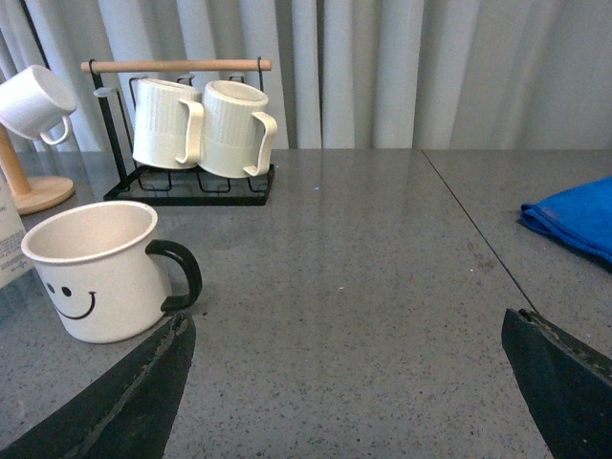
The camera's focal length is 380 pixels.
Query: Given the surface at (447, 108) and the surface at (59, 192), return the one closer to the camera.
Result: The surface at (59, 192).
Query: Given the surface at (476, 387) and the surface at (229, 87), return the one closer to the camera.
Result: The surface at (476, 387).
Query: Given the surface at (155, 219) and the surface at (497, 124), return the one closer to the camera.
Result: The surface at (155, 219).
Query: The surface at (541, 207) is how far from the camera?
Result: Roughly 17.6 inches.
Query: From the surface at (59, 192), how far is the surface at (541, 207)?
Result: Roughly 25.3 inches.
